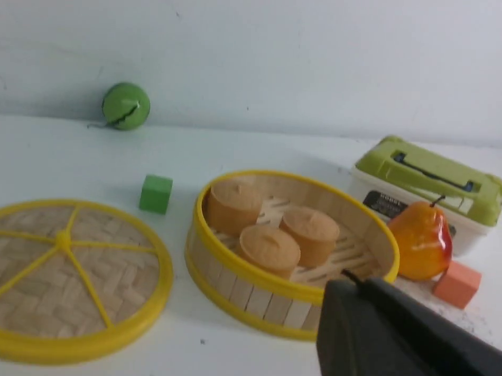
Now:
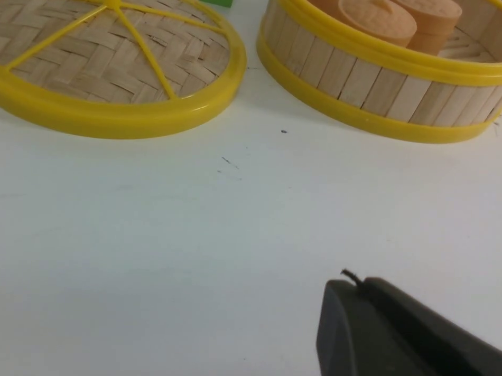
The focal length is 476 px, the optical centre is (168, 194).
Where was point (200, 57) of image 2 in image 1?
[134, 283]
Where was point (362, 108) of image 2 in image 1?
[264, 319]
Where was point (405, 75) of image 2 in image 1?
[291, 299]
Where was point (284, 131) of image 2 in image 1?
[202, 341]
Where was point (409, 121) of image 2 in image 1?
[301, 328]
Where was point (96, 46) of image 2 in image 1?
[48, 285]
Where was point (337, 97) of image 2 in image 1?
[244, 310]
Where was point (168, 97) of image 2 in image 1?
[106, 326]
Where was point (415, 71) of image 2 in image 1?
[297, 297]
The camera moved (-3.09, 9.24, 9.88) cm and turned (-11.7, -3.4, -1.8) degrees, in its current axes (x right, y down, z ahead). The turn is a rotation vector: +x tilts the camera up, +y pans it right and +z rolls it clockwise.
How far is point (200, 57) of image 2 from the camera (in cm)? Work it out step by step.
Same point in image 1: (134, 283)
Lens distortion: small
Without the rotation = (134, 283) rotated by (11.7, 3.4, 1.8) degrees = (162, 184)
Parallax in y = 184 - 57 = 127 px
Pixels from centre = 184 - 194 = -10 px
Depth = (focal length × move down - pixels from centre × move ahead) / parallax = (476 × 9.24 - (-10) × 9.88) / 127 = (4398.24 - (-98.8)) / 127 = 4497.04 / 127 = 35.4 cm
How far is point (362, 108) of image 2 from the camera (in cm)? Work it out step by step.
Same point in image 1: (264, 319)
Lens distortion: small
Without the rotation = (264, 319) rotated by (11.7, 3.4, 1.8) degrees = (288, 223)
Parallax in y = 223 - 108 = 115 px
Pixels from centre = 223 - 194 = 29 px
Depth = (focal length × move down - pixels from centre × move ahead) / parallax = (476 × 9.24 - 29 × 9.88) / 115 = (4398.24 - 286.52) / 115 = 4111.72 / 115 = 35.8 cm
